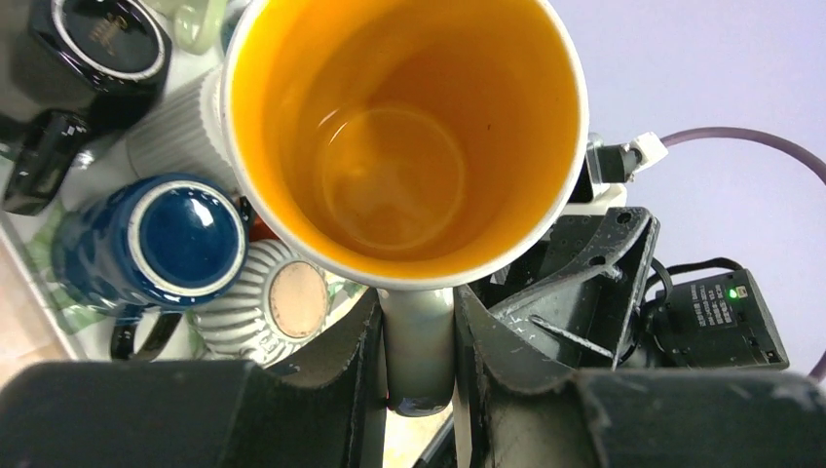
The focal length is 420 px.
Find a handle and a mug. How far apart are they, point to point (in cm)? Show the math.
Handle: at (58, 136), depth: about 21.3 cm
Mug: at (150, 246), depth: about 23.2 cm
Offset across the image: about 6.6 cm
Depth offset = 23.2 - 21.3 = 1.9 cm
Total distance = sqrt(offset across the image^2 + depth offset^2) = sqrt(6.6^2 + 1.9^2) = 6.9 cm
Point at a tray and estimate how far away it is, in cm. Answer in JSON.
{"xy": [81, 327], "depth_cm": 26.9}
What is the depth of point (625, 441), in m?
0.031
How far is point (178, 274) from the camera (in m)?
0.243
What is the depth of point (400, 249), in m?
0.147
